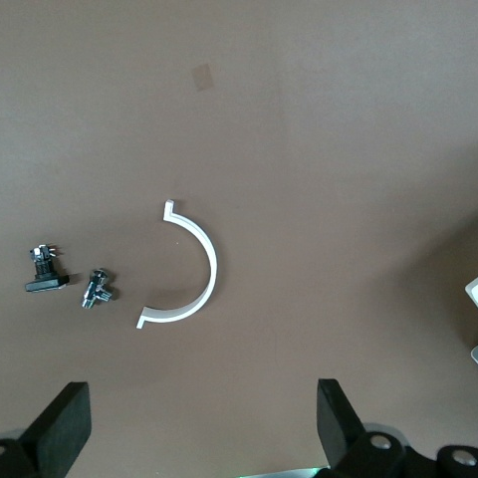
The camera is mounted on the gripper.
How far do I shift left or right to line up with the white curved clip?
=> 4.2in to the left
Tell me the along-axis distance from the gripper's tips to the white curved clip.
=> 15.8in
